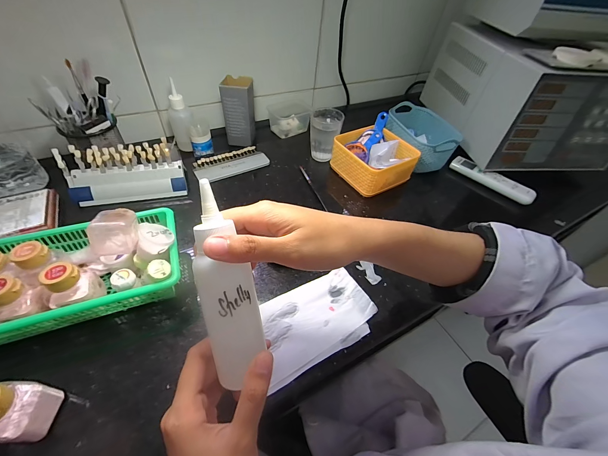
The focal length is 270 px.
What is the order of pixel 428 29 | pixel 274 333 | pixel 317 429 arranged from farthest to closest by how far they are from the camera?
pixel 428 29 → pixel 317 429 → pixel 274 333

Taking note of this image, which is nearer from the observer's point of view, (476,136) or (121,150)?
(121,150)

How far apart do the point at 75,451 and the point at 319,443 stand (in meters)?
0.294

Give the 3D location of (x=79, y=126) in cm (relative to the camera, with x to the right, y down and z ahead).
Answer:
(-36.4, -16.5, 43.2)

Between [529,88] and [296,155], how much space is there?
1.455 feet

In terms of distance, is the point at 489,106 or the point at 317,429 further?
the point at 489,106

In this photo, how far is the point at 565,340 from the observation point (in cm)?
21.7

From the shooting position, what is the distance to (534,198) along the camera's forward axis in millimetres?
552

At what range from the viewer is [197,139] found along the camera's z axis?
0.547m

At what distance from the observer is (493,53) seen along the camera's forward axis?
55.7cm

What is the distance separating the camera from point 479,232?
0.259m

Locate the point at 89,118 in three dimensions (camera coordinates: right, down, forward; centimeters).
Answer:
(-36.0, -18.3, 44.6)

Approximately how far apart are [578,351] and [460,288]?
8.8 centimetres

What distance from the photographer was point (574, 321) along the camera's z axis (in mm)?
227

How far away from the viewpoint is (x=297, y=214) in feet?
0.664

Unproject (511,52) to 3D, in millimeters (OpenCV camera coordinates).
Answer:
(412, -348, 529)

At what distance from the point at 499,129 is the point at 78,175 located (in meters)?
0.777

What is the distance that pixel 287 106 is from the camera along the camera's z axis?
695 mm

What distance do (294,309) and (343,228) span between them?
0.190 meters

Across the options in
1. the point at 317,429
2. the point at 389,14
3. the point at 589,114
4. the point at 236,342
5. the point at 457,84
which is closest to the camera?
the point at 236,342

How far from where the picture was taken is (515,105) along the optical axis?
0.500 metres

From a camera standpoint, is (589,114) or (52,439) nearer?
(52,439)

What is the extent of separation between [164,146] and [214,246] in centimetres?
37.4
